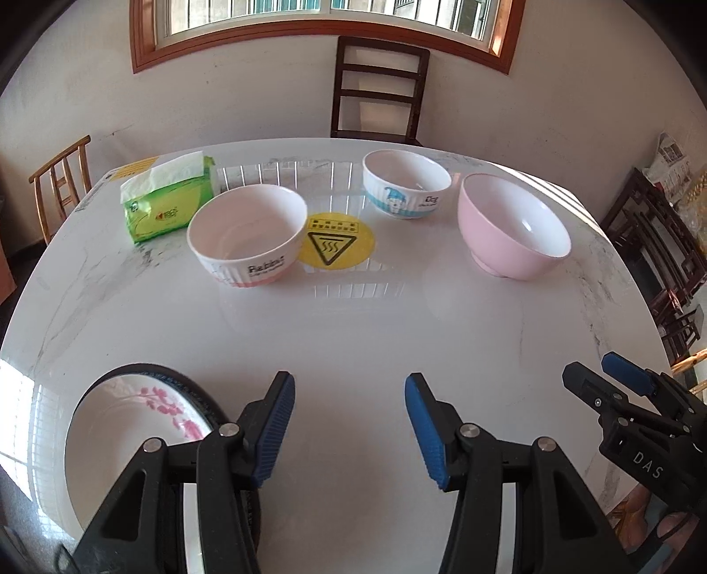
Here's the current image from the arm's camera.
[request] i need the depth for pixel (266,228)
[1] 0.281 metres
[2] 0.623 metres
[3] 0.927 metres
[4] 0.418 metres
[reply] [1] 0.281 metres
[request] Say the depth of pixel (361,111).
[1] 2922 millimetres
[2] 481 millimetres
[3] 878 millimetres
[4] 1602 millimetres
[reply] [3] 878 millimetres
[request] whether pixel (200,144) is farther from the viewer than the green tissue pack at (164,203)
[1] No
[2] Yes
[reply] [2] Yes
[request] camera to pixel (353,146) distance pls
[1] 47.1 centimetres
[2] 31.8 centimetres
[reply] [1] 47.1 centimetres
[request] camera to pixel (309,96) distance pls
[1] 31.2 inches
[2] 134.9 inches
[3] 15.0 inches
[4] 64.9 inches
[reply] [1] 31.2 inches
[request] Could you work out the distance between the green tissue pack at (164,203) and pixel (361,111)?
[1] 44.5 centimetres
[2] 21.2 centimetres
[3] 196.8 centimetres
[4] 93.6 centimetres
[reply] [4] 93.6 centimetres
